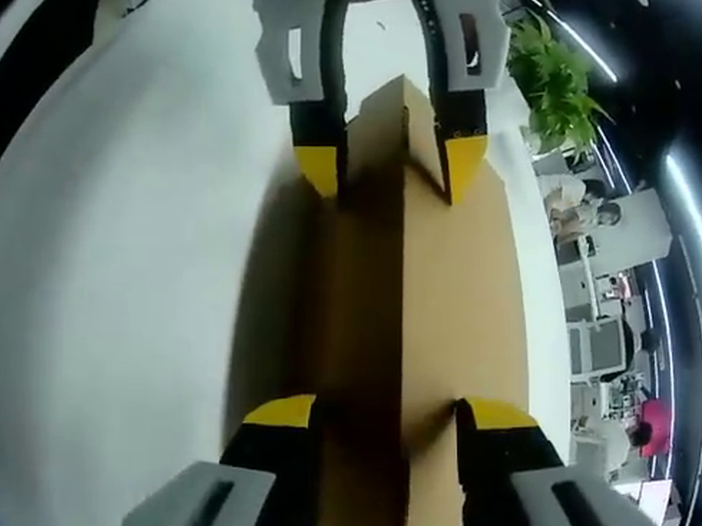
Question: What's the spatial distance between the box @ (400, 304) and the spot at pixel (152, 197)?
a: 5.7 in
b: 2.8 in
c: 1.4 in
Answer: a

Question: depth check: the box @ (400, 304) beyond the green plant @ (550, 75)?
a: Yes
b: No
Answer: b

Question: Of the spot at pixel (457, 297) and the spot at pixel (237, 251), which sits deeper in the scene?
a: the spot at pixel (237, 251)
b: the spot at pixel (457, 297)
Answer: a

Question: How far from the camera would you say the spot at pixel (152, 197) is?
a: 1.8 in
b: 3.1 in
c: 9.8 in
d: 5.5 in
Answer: d

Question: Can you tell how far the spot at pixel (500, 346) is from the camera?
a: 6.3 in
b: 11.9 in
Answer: a

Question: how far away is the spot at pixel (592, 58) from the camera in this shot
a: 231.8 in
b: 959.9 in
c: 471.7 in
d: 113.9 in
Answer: d

